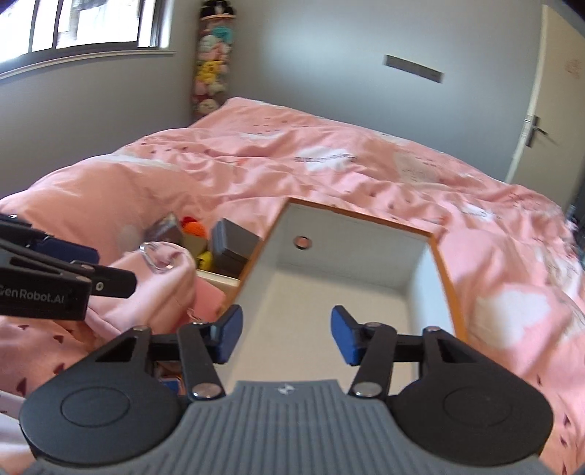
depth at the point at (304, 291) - 15.1 in
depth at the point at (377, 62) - 55.3 in
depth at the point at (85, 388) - 1.8 in
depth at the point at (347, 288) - 15.5 in
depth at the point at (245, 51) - 64.3 in
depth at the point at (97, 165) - 13.3 in
